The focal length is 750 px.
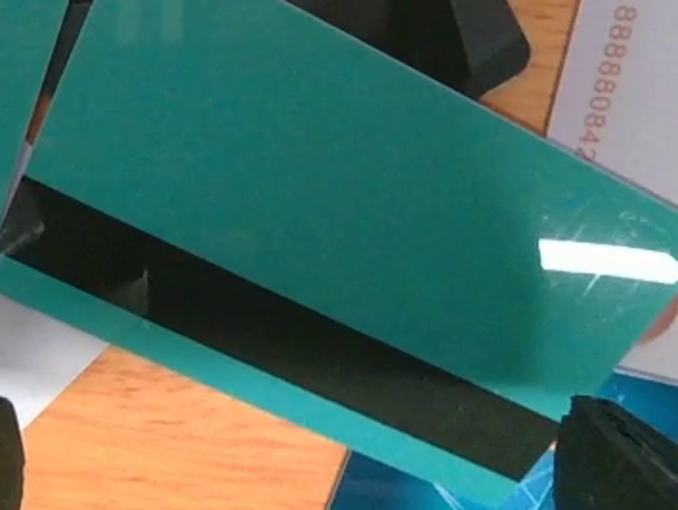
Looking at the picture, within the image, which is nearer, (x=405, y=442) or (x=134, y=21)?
(x=134, y=21)

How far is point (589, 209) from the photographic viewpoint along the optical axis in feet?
0.33

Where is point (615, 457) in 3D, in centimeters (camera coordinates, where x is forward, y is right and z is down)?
(8.5, 2.9, 2.1)

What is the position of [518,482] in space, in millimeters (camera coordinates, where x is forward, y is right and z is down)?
(122, 27, 35)

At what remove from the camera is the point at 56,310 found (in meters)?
0.10

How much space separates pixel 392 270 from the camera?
10.3cm

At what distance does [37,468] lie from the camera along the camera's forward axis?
0.383 feet

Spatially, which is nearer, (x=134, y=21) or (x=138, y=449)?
(x=134, y=21)

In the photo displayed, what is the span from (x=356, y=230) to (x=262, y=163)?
0.02 meters

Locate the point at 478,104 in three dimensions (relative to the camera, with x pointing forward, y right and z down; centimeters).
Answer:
(9.3, 1.7, -1.9)

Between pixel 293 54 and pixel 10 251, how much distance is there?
0.05 metres

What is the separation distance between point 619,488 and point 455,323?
31mm

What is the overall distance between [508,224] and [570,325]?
19mm

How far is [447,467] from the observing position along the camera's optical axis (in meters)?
0.12

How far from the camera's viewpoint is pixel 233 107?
0.299ft

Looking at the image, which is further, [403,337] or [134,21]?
[403,337]

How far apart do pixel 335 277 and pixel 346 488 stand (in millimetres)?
37

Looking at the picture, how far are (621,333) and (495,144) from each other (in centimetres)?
3.5

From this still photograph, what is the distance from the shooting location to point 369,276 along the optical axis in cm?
10.3

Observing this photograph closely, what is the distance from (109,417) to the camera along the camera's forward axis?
0.371ft

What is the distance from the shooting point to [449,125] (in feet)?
0.31
